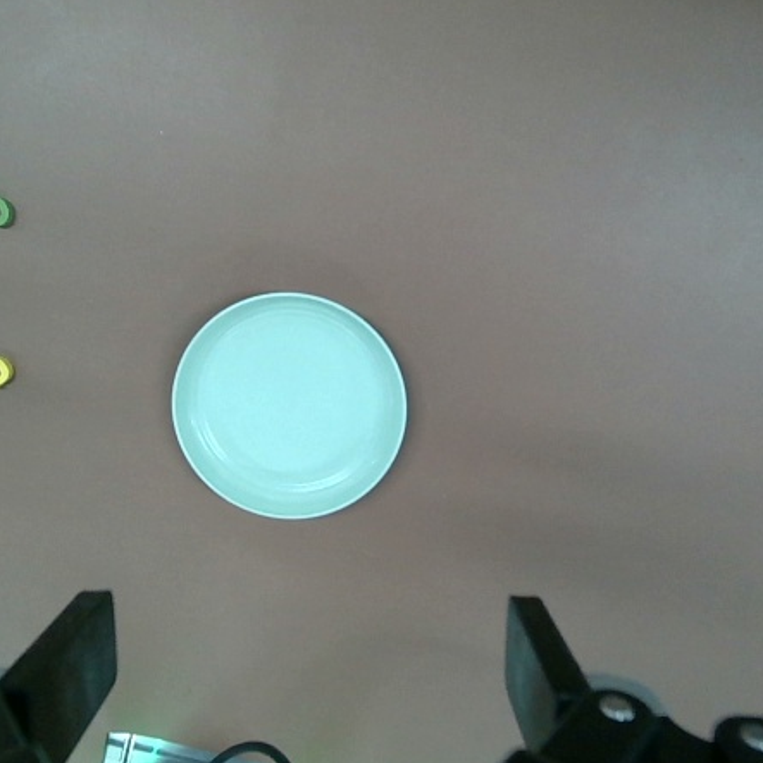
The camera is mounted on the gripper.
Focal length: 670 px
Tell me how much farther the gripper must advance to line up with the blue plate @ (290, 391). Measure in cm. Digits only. 41.8
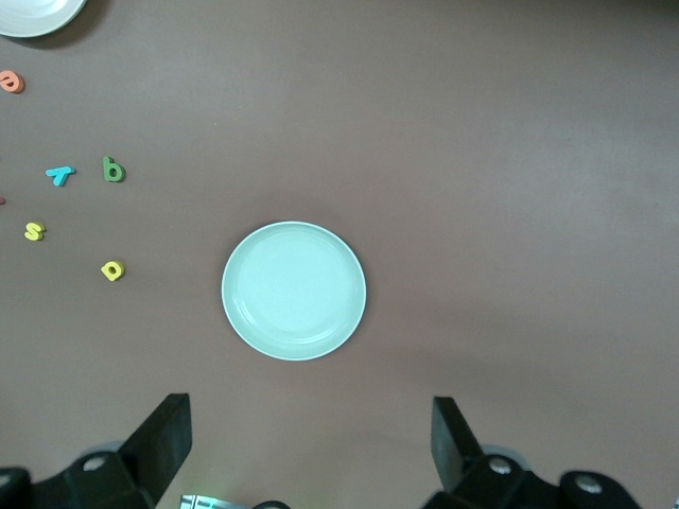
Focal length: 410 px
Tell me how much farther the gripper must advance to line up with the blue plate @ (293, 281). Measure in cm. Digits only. 41.8
